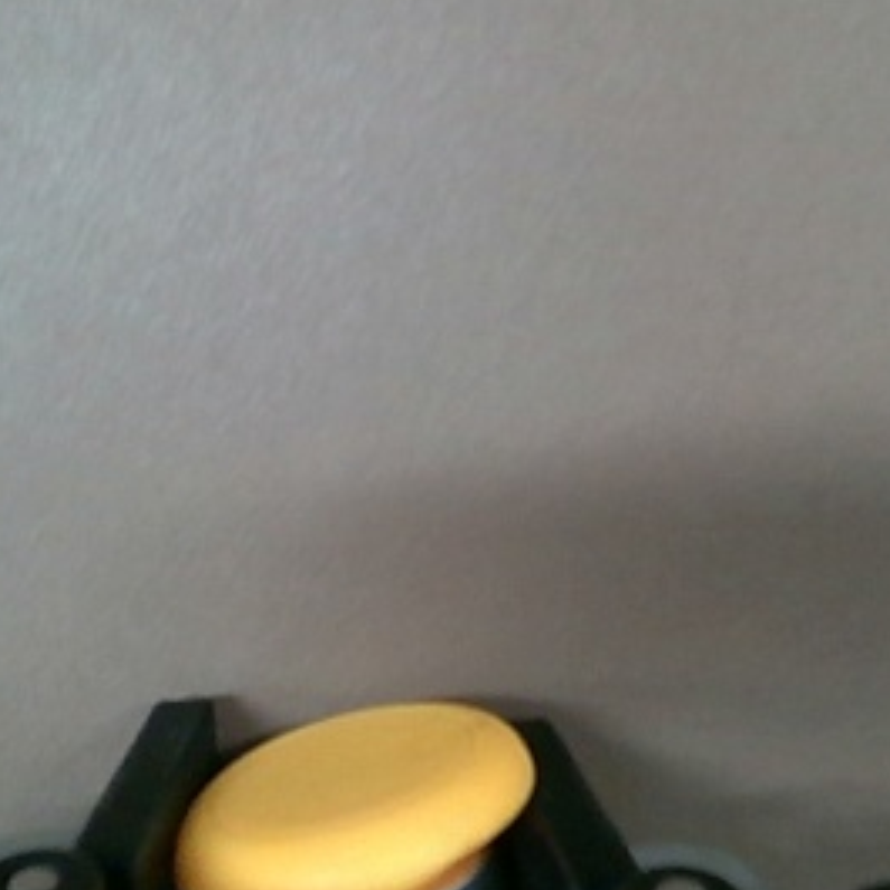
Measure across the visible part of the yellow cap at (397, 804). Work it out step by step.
True size ≈ 3.8 cm
Edge pixels: (178, 878), (532, 760)
Size in the image = √((532 - 178)² + (878 - 760)²) = 373 px
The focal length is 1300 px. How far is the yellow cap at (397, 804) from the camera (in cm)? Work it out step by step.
Distance = focal length · true size / size in the image = 1300 · 3.8 / 373 = 13.2 cm
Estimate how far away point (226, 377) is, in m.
0.16
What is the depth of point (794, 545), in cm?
15.3
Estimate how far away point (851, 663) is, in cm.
15.3
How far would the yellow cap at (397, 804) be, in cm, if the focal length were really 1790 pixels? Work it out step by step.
Distance = focal length · true size / size in the image = 1790 · 3.8 / 373 = 18.2 cm
